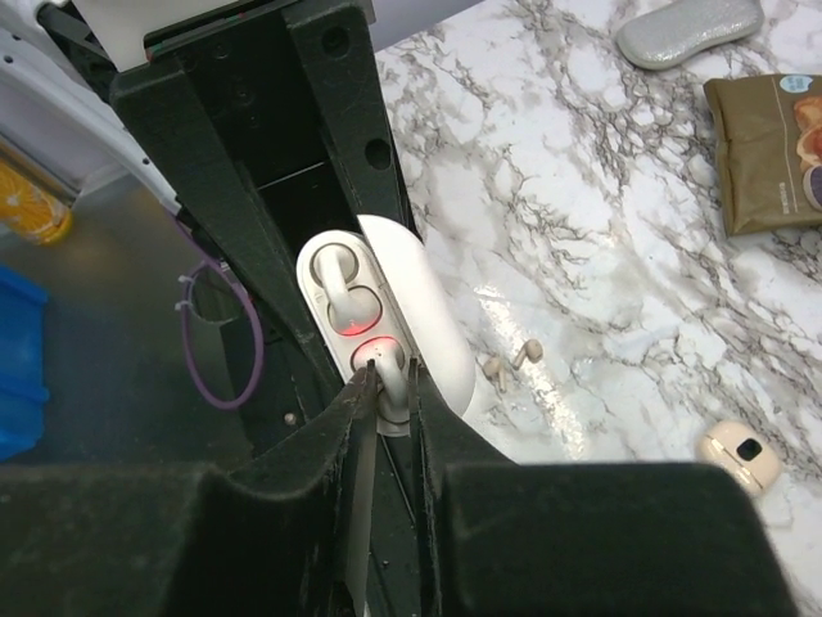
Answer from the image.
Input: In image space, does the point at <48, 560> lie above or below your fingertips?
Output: below
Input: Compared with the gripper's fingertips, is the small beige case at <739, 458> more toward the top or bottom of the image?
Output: bottom
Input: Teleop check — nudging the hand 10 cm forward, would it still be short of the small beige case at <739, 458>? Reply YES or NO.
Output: NO
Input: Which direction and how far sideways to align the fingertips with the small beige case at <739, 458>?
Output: right by 25 cm
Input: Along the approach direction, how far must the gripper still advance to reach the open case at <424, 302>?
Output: about 1 cm
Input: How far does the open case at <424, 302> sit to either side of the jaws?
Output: right by 1 cm
